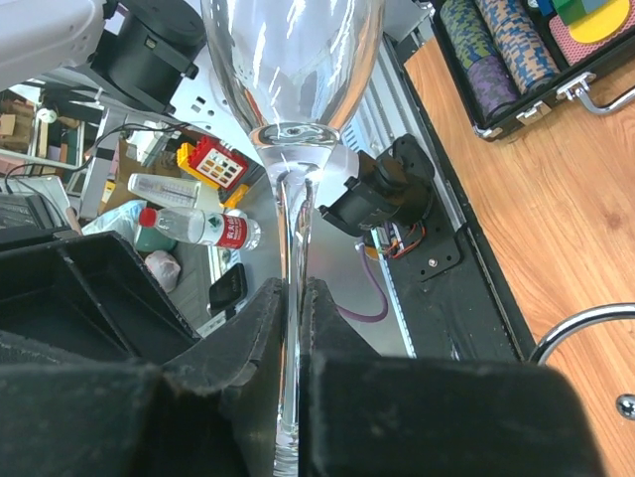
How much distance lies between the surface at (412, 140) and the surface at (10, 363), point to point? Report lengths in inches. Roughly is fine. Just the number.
21
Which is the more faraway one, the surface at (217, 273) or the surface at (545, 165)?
surface at (217, 273)
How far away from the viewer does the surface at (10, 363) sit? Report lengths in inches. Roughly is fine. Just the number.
4
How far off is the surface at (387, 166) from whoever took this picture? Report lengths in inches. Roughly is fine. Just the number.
18
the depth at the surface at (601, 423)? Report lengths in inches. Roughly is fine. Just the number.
15
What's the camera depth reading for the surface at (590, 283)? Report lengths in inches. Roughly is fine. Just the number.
16
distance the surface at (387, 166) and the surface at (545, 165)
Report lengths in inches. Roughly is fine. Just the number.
7
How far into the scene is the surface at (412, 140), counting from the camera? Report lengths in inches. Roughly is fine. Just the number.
23
